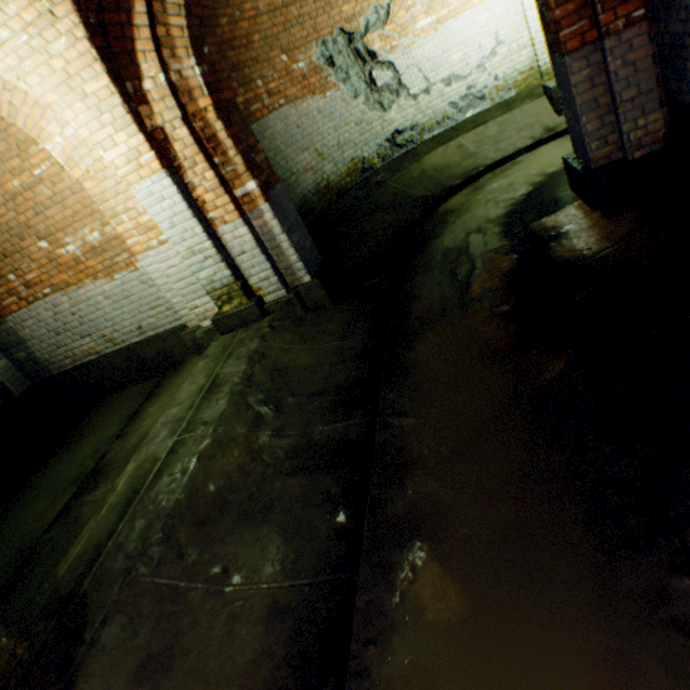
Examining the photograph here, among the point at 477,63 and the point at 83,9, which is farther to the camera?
the point at 477,63

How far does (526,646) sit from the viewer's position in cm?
216

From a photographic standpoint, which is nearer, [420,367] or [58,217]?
[420,367]

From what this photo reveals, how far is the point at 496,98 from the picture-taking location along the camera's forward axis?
8.51 m

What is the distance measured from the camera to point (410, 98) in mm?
8367

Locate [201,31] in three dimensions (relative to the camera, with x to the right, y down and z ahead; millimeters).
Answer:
(-1396, -3080, 4512)

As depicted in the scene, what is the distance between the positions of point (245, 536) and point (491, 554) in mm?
1581

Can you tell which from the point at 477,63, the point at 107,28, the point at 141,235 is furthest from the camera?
the point at 477,63

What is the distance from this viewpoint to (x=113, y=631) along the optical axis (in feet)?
9.18

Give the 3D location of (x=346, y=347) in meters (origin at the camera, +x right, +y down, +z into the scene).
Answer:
(0.03, 0.01, 4.81)

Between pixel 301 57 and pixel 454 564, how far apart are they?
755 centimetres

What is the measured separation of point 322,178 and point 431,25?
3.40 metres

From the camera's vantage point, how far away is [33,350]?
725cm

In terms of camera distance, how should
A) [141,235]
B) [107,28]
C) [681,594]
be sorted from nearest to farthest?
[681,594] < [107,28] < [141,235]

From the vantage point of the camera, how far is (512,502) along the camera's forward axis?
108 inches

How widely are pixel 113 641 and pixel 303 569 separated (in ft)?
3.43

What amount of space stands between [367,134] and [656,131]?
17.2 feet

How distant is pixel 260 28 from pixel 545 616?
7.62 meters

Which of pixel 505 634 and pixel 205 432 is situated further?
pixel 205 432

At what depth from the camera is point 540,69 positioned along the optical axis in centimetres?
802

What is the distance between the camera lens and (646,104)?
3917 mm

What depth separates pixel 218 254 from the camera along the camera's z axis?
527cm

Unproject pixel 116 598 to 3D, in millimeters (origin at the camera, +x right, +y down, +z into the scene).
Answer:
(-1308, 1449, 2960)
